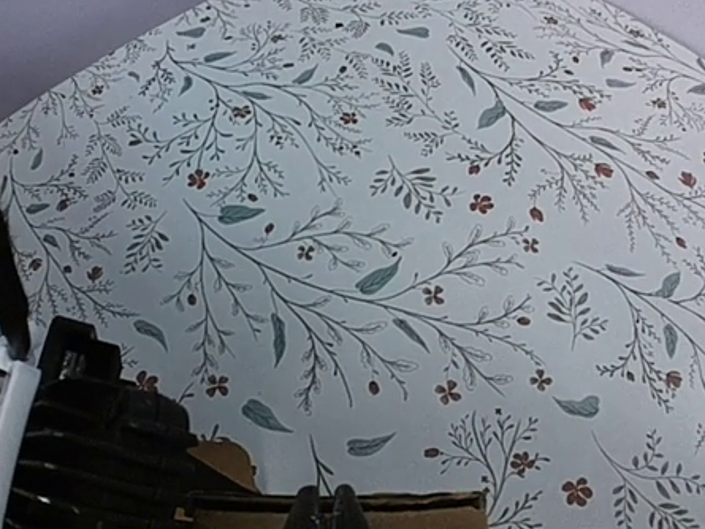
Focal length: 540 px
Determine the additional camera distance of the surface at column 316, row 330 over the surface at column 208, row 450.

6.6 inches

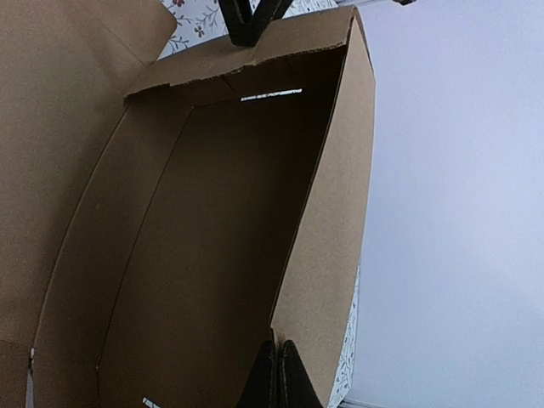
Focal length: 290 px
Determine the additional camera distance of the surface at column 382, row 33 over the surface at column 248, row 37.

20.4 inches

